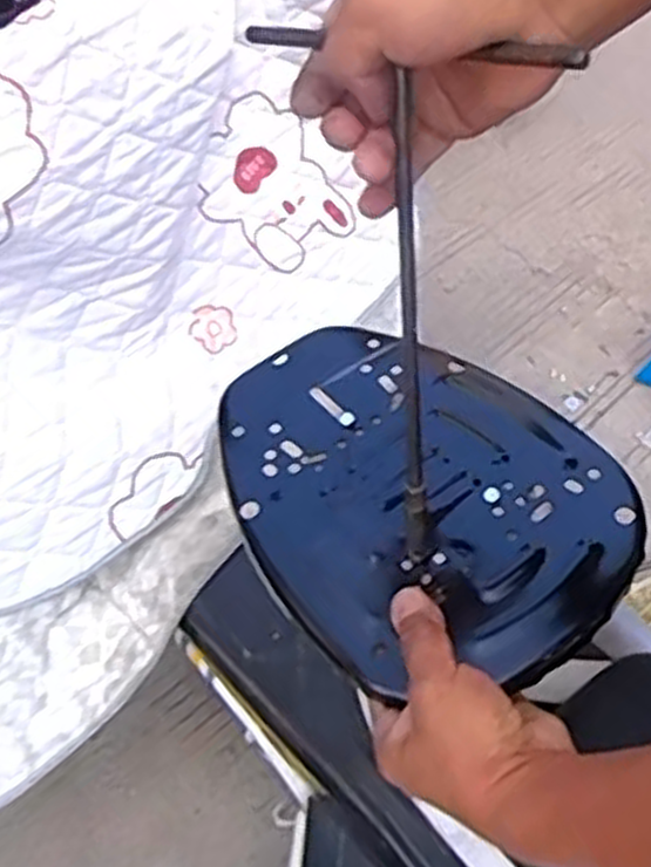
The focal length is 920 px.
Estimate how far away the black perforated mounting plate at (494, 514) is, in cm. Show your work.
Edge pixels: (231, 504), (643, 504)
Actual size ~ 26.9 cm
Size in the image = 643 - 231 = 412 px
Distance = focal length * actual size / size in the image = 920 * 26.9 / 412 = 60.1 cm
